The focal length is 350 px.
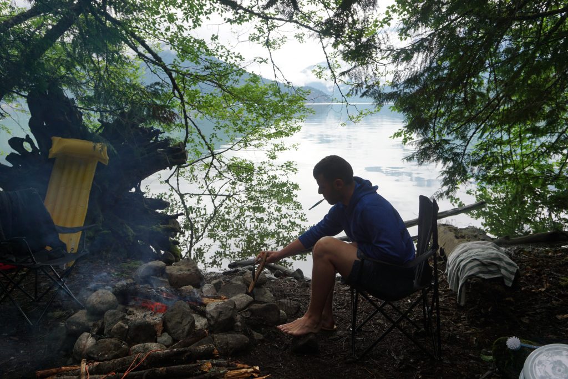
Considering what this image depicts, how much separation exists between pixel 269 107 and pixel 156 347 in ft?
21.1

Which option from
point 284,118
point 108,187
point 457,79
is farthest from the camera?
point 284,118

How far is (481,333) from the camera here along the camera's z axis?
2656mm

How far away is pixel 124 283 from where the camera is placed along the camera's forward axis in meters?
2.82

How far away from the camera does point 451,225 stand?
15.6 ft

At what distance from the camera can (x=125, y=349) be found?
7.13 ft

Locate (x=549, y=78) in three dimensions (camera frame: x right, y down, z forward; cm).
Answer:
(291, -122, 379)

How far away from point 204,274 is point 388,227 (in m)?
3.56

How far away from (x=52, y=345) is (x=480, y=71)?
4.48 meters

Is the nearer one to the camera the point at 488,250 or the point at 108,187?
the point at 488,250

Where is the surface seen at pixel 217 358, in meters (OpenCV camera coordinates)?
(-0.42, 1.07, 2.19)

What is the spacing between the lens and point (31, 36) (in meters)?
3.67

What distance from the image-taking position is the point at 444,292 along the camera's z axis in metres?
3.53

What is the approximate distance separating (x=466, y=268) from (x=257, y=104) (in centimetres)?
588

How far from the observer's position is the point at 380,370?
2.26 m

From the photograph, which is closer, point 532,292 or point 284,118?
point 532,292

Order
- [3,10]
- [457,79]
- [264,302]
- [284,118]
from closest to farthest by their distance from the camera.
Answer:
1. [264,302]
2. [457,79]
3. [3,10]
4. [284,118]

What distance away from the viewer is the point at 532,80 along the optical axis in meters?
3.64

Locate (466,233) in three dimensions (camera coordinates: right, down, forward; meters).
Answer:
(2.24, 0.54, 4.24)

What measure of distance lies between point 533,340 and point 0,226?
163 inches

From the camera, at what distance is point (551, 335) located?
2.58m

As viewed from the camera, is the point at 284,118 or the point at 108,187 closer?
the point at 108,187

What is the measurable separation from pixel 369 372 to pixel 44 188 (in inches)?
177
